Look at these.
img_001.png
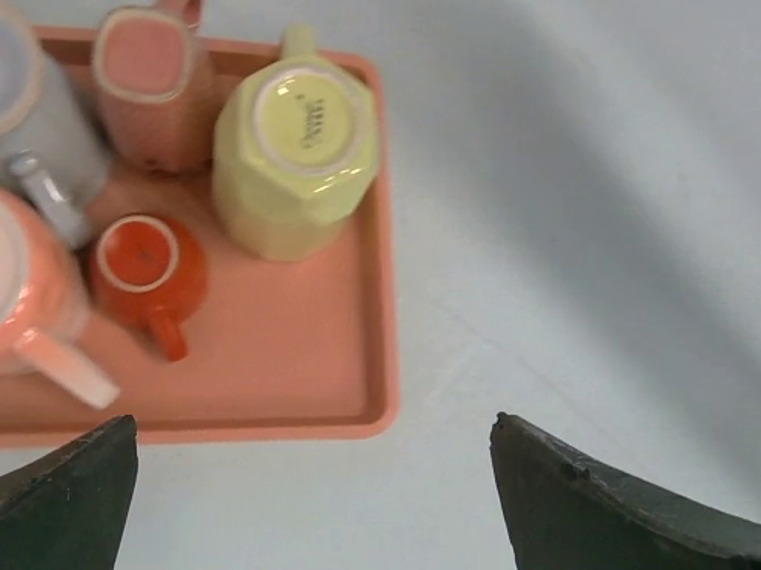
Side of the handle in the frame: left.
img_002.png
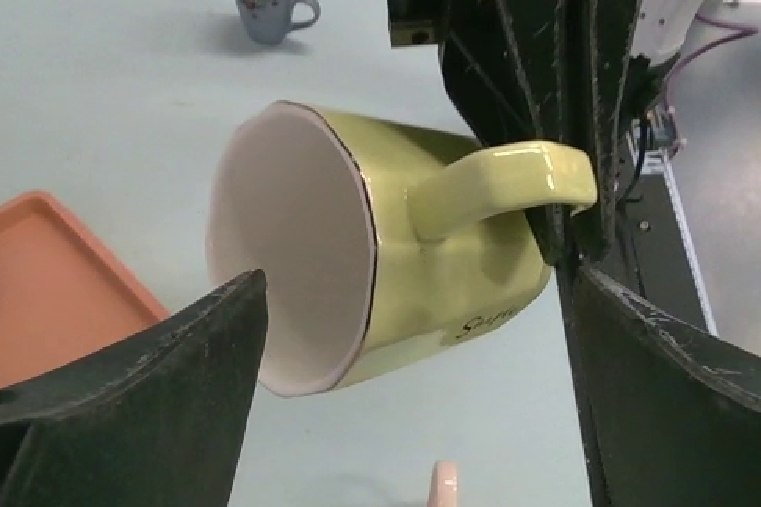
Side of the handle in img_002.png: right.
